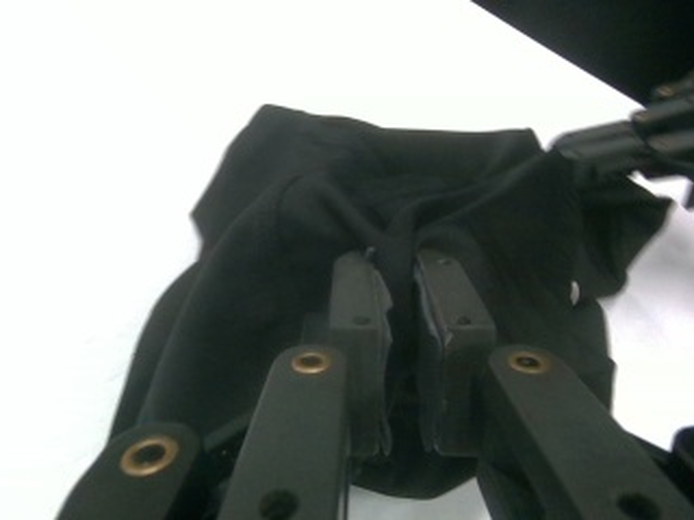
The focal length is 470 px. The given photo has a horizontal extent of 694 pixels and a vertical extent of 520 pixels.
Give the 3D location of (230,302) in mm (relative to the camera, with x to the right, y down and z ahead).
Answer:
(-41, 15, 165)

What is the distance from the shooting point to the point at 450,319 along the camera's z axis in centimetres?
8.0

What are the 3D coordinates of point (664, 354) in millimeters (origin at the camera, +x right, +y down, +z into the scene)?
(176, 52, 259)

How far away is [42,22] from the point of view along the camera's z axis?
0.29m

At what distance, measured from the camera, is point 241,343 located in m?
0.16

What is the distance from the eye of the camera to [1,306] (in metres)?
0.18

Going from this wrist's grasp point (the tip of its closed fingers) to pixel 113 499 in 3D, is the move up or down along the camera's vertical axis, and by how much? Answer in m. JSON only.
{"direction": "down", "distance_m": 0.018}

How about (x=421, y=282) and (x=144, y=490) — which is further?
(x=421, y=282)

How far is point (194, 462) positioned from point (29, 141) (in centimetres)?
24.2

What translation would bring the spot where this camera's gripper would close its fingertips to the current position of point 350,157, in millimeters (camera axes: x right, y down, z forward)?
(-8, -56, 107)

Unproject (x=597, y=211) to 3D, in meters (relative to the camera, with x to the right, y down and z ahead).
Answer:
(0.136, -0.026, 0.254)

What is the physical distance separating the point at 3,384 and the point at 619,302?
303 millimetres

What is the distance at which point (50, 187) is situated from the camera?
0.22 meters

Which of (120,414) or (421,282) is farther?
(120,414)

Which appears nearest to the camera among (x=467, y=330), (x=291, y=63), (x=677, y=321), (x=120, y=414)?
(x=467, y=330)

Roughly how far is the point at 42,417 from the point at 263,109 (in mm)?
167

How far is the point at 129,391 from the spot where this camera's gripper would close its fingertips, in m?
0.11

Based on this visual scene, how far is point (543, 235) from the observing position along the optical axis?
19.2 centimetres

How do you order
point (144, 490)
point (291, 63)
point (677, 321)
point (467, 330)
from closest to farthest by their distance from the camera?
point (144, 490) → point (467, 330) → point (677, 321) → point (291, 63)

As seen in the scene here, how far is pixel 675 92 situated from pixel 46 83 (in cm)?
34.2

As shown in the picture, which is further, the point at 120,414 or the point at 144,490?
the point at 120,414

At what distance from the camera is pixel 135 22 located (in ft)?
1.05

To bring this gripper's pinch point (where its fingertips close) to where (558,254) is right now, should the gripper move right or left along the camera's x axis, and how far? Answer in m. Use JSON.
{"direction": "right", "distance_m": 0.078}

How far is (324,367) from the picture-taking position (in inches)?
2.79

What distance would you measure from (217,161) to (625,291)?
0.25 meters

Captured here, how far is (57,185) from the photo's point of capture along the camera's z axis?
8.76 inches

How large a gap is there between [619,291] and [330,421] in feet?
0.89
